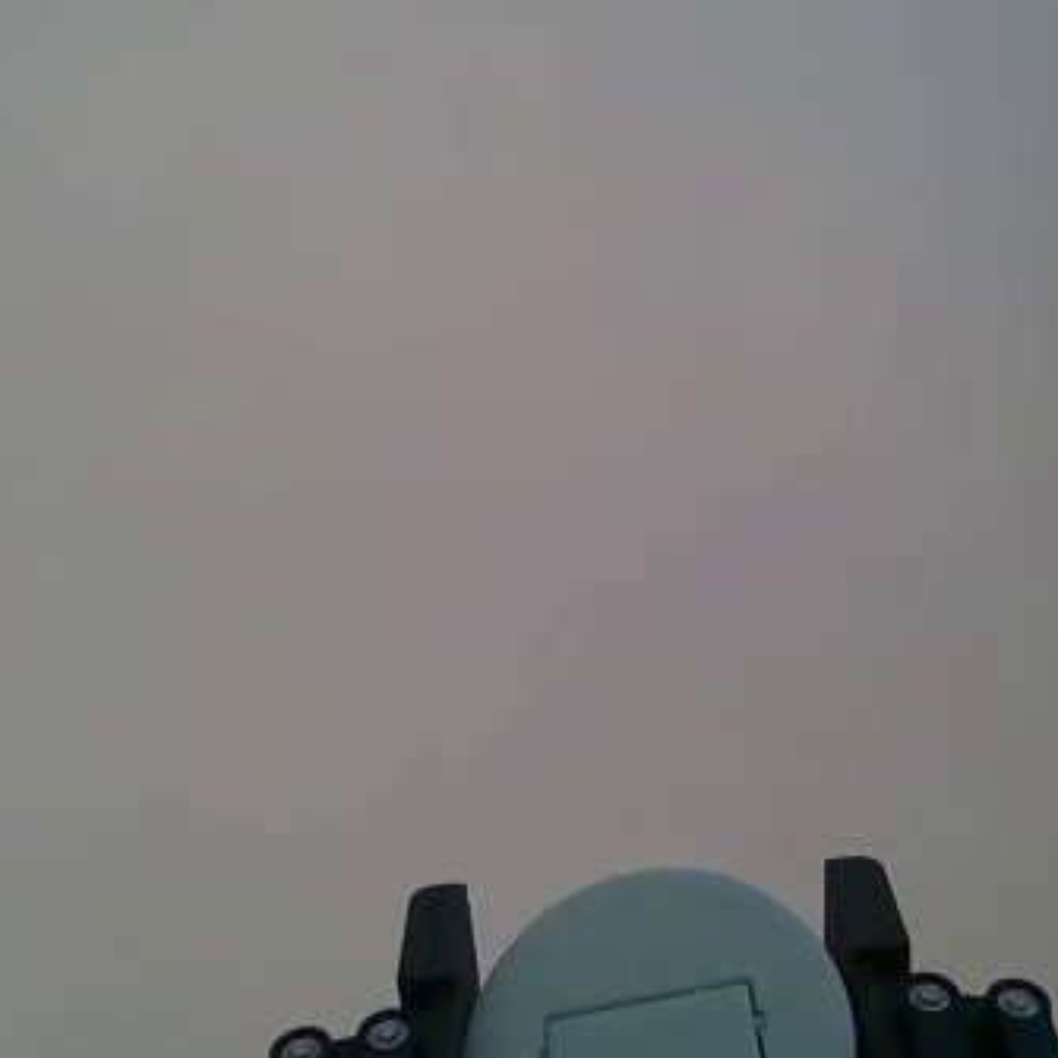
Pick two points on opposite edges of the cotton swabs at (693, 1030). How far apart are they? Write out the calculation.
Physical span ≈ 5.2 cm
Edge pixels: (468, 1045), (850, 1020)
Span in the image = sqrt((850 - 468)^2 + (1045 - 1020)^2) = 383 px
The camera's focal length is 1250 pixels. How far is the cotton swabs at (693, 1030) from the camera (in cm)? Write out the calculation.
Depth = focal length * physical span / span in the image = 1250 * 5.2 / 383 = 17.0 cm
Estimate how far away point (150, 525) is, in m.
0.37
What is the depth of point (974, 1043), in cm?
16.1
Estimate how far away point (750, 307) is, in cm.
51.0
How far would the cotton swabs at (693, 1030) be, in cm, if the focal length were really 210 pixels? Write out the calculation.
Depth = focal length * physical span / span in the image = 210 * 5.2 / 383 = 2.9 cm
